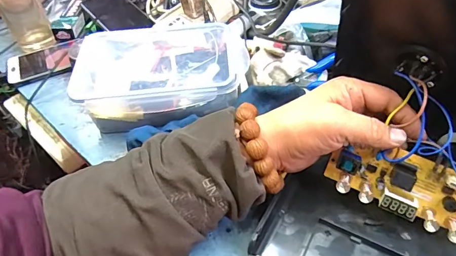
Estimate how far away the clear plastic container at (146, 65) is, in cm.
50.1
